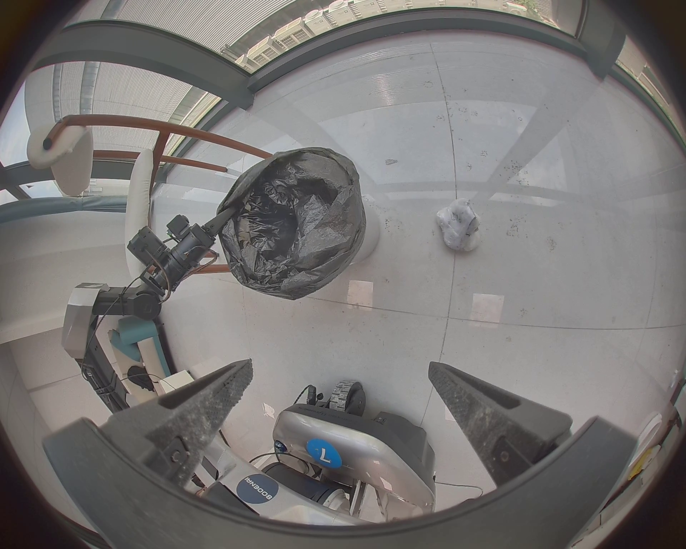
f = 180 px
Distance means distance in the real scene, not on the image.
The distance separating the spot at pixel (201, 374) and the spot at pixel (470, 332) is roughly 78.2in.
Looking through the camera, the spot at pixel (266, 207) is about 13.1in away.
The camera is separated from the spot at pixel (422, 397) by 18.4in.
A string stretched from the spot at pixel (422, 397) to the spot at pixel (301, 421) would measure 13.9in.
Depth comparison of the spot at pixel (470, 332) and the spot at pixel (201, 374): the farther is the spot at pixel (201, 374).
